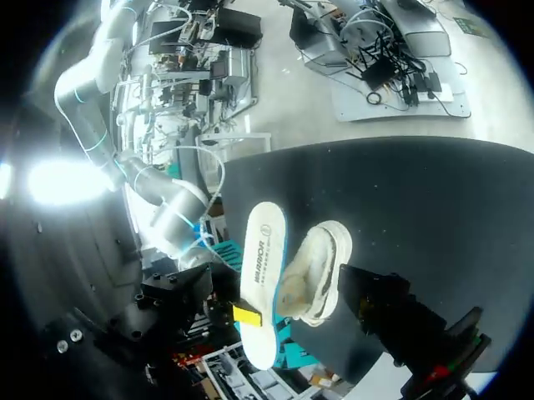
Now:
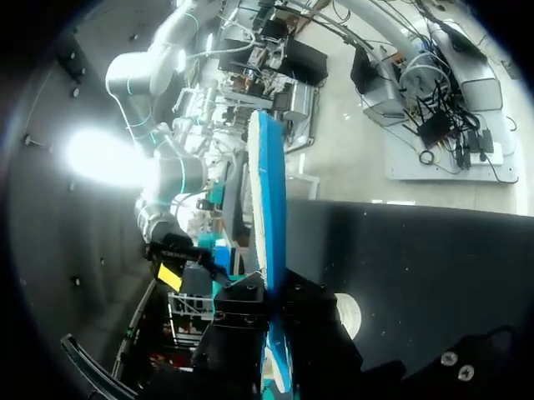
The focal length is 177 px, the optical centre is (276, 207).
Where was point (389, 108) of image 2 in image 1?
[331, 59]
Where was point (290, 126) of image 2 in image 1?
[231, 90]
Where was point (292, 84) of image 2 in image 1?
[227, 51]
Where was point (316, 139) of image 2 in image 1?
[260, 98]
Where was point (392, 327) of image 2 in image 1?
[378, 237]
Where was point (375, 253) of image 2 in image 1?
[345, 181]
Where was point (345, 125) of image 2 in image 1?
[287, 80]
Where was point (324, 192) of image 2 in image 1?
[280, 144]
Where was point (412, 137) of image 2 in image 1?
[357, 82]
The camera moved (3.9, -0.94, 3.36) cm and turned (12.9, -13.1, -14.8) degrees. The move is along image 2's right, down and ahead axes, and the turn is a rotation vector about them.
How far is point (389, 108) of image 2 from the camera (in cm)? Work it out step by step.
In image 1: (331, 59)
Lens distortion: too large to triangulate
Estimated depth ≈ 62.4 cm
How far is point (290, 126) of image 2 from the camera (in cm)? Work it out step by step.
In image 1: (231, 90)
Lens distortion: too large to triangulate
Estimated depth ≈ 203.6 cm
